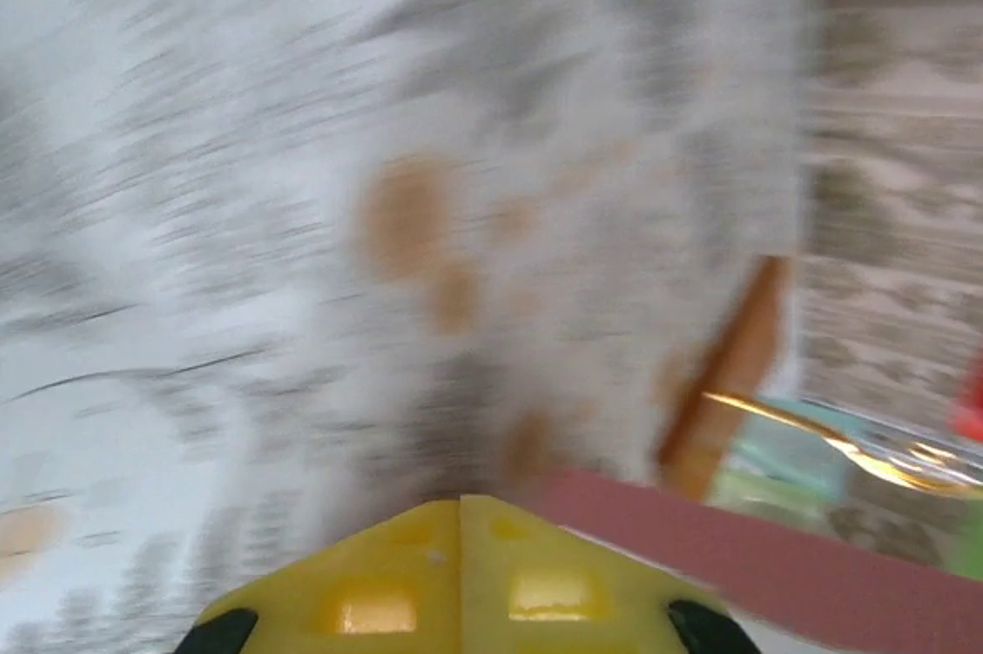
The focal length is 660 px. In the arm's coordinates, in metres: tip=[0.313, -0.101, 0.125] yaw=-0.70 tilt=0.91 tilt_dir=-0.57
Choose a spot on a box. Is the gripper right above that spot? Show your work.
Box: at (798, 557)
Where the gripper would land: (126, 356)
Gap right in the image ~ 0.105 m
Gap up in the image ~ -0.064 m
Image right, in the arm's axes = (cos(yaw), sin(yaw)) = (cos(-0.70), sin(-0.70)) = (0.765, -0.644)
Image up, in the arm's axes = (-sin(yaw), cos(yaw)) = (0.644, 0.765)
Move = gap right * image right + gap up * image up = 0.105 * (0.765, -0.644) + (-0.064) * (0.644, 0.765) = (0.039, -0.117) m
New position = tip + move = (0.313, -0.101) + (0.039, -0.117) = (0.352, -0.218) m
Length of the move = sqrt(0.039**2 + (-0.117)**2) = 0.123 m
Lined up (within 0.02 m)? 0.123 >= 0.02, so no
